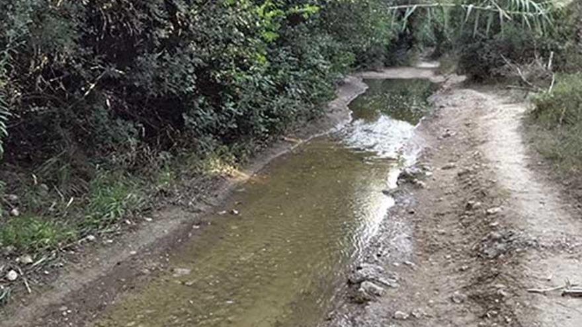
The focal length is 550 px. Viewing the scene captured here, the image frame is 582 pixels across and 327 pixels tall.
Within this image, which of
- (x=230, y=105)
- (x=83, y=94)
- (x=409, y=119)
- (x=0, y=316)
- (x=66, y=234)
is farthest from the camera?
(x=409, y=119)

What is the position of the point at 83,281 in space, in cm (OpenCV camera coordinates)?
(-207, 118, 552)

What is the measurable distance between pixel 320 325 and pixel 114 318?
189 centimetres

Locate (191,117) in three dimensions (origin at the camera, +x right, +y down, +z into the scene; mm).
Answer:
(-1556, -724, 8656)

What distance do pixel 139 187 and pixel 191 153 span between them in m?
1.42

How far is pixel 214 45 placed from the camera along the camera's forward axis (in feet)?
27.7

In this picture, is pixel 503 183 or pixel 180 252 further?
pixel 503 183

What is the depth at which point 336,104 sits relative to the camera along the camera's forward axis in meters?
16.9

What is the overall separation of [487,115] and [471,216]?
7.36 m

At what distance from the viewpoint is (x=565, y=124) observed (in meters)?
10.4

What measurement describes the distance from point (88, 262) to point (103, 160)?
6.44 ft

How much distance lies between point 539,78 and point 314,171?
348 inches

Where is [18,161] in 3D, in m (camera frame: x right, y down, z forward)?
(-3.34, -0.02, 6.79)

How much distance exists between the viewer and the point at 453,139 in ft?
40.7

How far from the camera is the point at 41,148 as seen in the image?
6.94m

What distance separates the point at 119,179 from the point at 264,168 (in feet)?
10.7

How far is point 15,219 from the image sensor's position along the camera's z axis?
587 centimetres

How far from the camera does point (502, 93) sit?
1684cm

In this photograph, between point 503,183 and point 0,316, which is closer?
point 0,316

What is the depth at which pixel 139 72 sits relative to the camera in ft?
24.6

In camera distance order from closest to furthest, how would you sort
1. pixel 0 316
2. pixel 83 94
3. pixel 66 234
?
pixel 0 316, pixel 66 234, pixel 83 94

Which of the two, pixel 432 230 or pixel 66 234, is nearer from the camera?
pixel 66 234

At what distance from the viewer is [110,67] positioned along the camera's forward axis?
23.7ft
